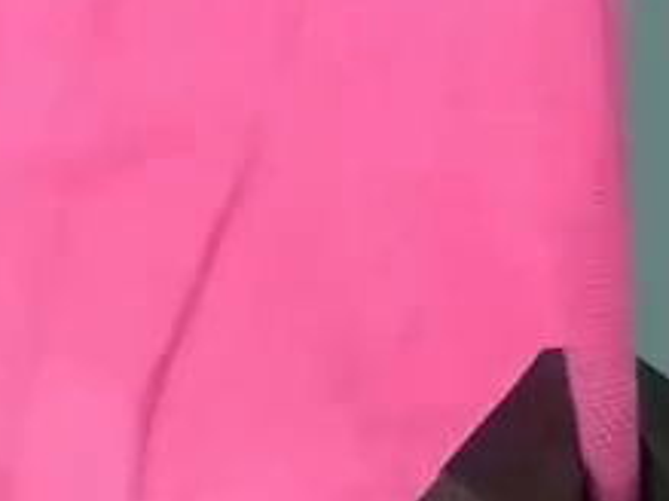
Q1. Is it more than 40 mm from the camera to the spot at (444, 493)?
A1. Yes

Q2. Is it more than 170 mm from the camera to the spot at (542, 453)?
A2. No

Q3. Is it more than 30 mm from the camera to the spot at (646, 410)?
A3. Yes

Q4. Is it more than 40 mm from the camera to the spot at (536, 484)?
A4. Yes

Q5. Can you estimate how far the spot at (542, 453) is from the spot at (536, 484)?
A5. 5 mm

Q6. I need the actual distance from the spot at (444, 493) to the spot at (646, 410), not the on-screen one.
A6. 23 mm

